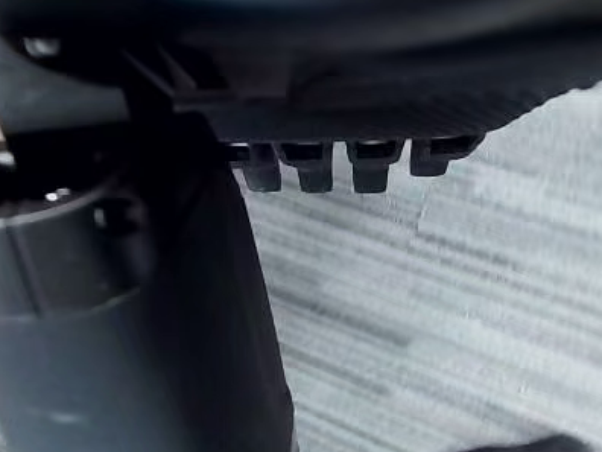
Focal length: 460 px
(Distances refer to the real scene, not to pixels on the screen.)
distance from the spot at pixel <426, 213> to the spot at pixel <309, 405> is roughly 12 in
Seen from the camera, the spot at pixel <453, 384> lies at a depth of 22 in.
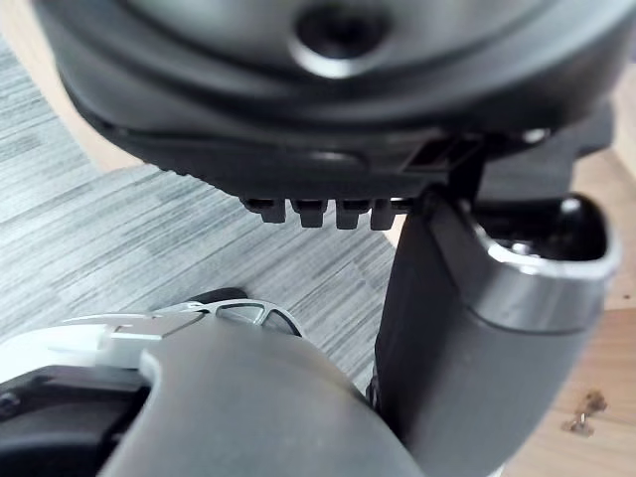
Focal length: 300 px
distance from the spot at pixel <527, 353> to the spot at pixel <278, 343> is roughly 3 in
Seen from the camera, the spot at pixel <527, 353> lies at a depth of 2 in.
